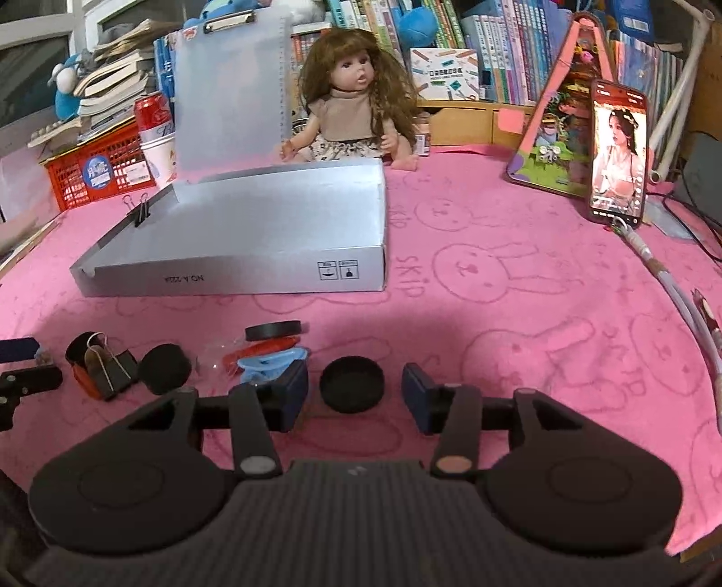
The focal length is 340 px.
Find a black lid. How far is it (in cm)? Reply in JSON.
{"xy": [352, 390], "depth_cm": 16.1}
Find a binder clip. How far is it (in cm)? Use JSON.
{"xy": [110, 368], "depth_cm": 16.8}
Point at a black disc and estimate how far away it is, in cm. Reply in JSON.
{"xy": [273, 330], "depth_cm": 18.6}
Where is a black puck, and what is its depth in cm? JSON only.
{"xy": [165, 368], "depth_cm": 17.3}
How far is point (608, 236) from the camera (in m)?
0.28
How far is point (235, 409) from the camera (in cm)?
7.7
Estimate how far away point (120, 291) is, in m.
0.25
